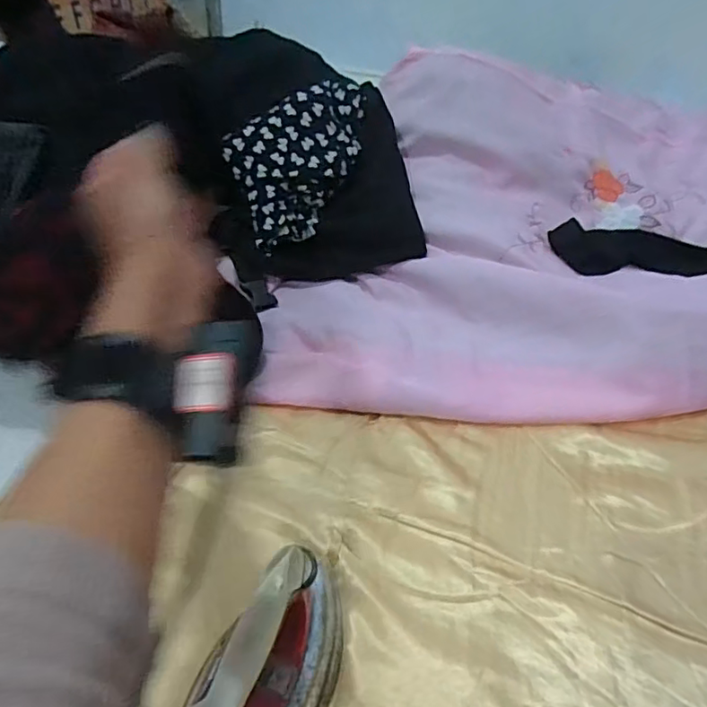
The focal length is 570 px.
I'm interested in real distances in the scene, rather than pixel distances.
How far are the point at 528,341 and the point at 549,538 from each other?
247mm

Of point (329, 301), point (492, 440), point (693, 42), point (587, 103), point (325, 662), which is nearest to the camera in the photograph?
point (325, 662)

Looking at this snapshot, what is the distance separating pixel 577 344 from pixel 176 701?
1.737 ft

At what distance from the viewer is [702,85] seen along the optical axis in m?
1.607

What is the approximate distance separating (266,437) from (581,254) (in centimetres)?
51.0

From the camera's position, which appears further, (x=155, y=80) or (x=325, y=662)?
(x=155, y=80)

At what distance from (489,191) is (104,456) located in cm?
71.6

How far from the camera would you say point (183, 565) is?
0.473 metres

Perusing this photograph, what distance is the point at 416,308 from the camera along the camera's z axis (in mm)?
742

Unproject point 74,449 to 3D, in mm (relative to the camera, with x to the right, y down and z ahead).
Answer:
(-125, 43, 257)

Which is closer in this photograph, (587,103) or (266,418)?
(266,418)

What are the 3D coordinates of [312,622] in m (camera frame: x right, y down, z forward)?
(-0.031, 0.207, 0.441)

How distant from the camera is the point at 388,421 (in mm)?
626

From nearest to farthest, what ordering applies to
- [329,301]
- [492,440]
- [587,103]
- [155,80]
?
1. [492,440]
2. [329,301]
3. [155,80]
4. [587,103]

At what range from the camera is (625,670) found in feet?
1.407

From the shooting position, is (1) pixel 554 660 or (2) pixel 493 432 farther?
(2) pixel 493 432

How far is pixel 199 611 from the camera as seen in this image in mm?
457

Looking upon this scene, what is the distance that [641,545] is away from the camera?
51.3 centimetres

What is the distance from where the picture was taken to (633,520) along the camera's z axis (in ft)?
1.742

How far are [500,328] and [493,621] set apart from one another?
35.4 cm

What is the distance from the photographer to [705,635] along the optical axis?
1.465 ft

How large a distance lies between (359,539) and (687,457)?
357 millimetres

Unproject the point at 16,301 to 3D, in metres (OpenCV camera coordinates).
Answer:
(-0.427, -0.066, 0.725)
